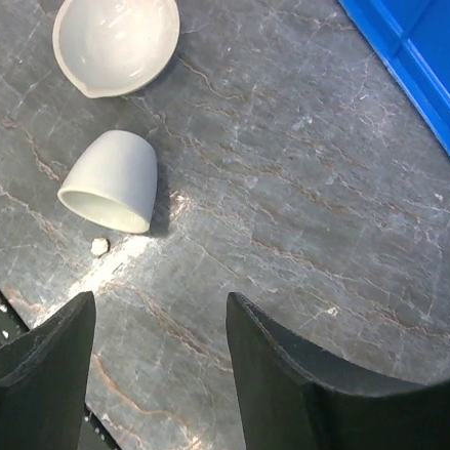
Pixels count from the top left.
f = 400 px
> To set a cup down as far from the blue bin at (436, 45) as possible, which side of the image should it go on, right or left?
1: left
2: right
1
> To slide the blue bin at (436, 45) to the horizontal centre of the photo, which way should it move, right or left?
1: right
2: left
2
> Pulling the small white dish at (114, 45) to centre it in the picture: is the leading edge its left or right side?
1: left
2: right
2
